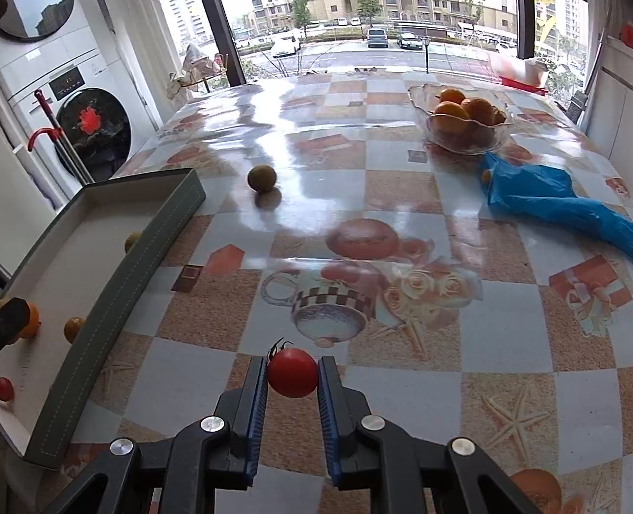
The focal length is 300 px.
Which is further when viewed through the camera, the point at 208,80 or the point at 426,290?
the point at 208,80

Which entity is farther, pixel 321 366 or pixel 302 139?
pixel 302 139

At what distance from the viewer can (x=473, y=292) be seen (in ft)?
0.582

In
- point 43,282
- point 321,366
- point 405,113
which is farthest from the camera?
point 405,113

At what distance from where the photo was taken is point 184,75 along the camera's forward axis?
123.9 cm

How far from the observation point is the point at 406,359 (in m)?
0.156

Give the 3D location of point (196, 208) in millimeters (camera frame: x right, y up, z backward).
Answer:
(-117, 51, -279)

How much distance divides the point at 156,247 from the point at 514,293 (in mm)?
276

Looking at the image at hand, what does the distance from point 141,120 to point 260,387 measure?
80.94 inches

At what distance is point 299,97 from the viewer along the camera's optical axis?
1.525 ft

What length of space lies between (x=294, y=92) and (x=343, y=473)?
0.558 metres

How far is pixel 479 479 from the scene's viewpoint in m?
0.048

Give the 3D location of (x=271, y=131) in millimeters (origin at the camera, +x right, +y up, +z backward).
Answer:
(-57, 171, -379)

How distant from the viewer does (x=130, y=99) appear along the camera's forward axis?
1.436m

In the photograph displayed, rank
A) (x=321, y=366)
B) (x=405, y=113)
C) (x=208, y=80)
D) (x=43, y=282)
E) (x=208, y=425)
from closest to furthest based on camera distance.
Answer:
(x=208, y=425)
(x=321, y=366)
(x=43, y=282)
(x=405, y=113)
(x=208, y=80)

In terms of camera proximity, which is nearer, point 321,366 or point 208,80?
point 321,366

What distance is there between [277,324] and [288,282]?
32 mm

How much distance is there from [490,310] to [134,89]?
2.140 metres

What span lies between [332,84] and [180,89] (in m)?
1.235

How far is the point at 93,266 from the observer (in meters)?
0.247

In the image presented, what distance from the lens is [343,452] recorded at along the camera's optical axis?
0.211 ft

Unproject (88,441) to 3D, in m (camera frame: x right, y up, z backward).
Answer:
(-0.153, -0.121, -0.131)

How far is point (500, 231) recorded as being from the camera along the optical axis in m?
0.210
